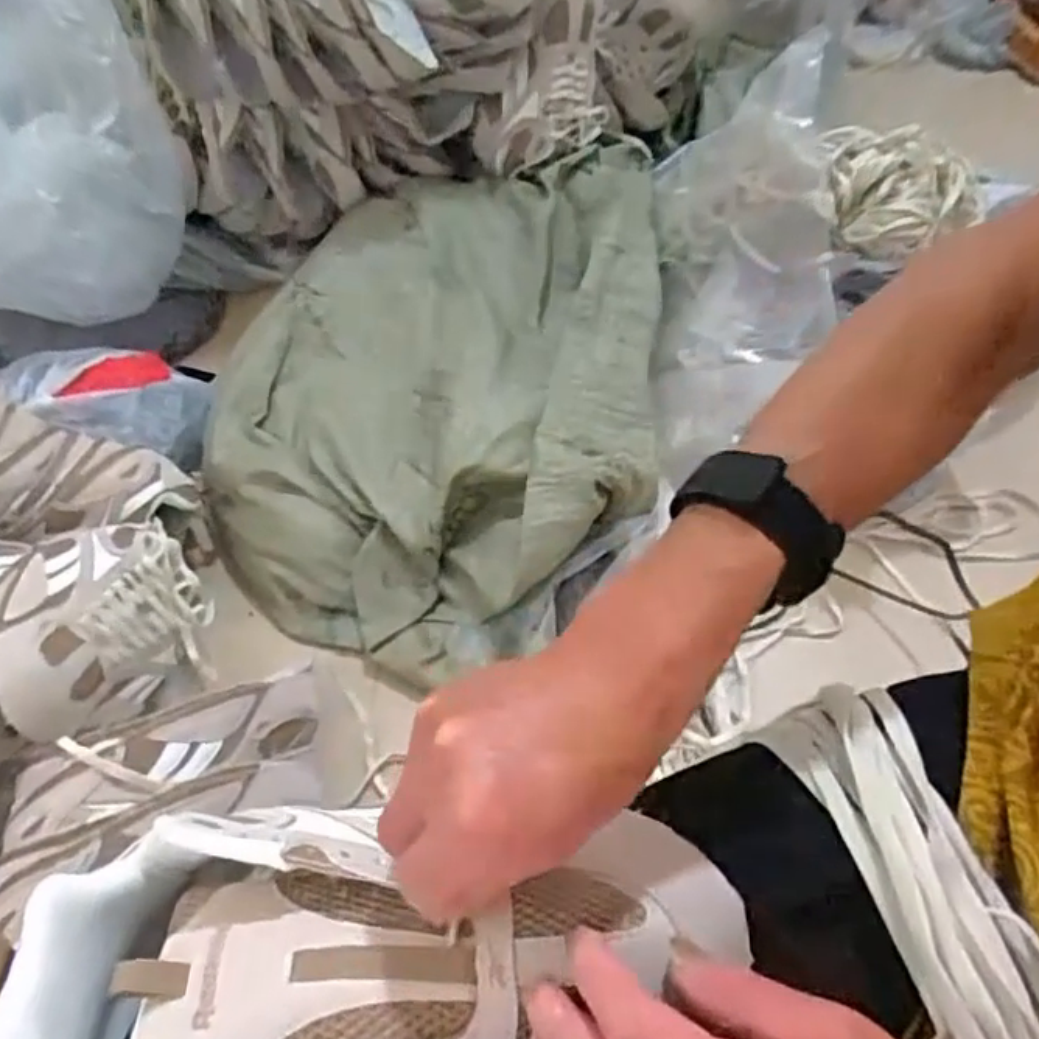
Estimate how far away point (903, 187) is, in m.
0.85
